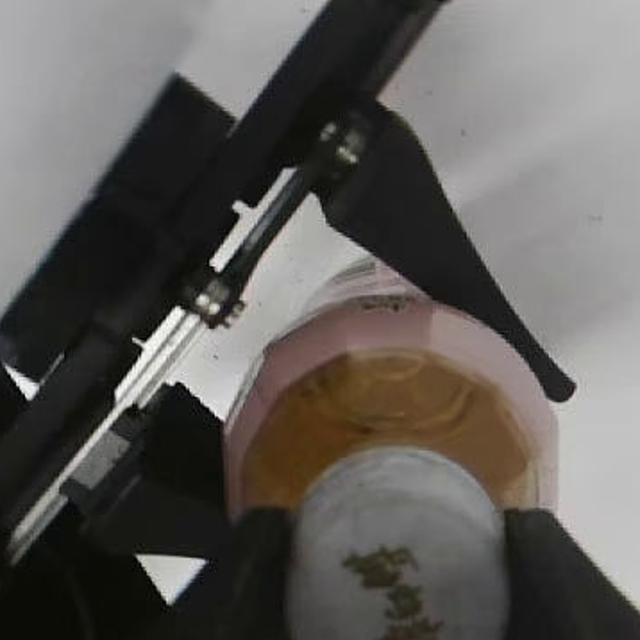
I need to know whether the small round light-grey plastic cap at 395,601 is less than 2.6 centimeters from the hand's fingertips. Yep
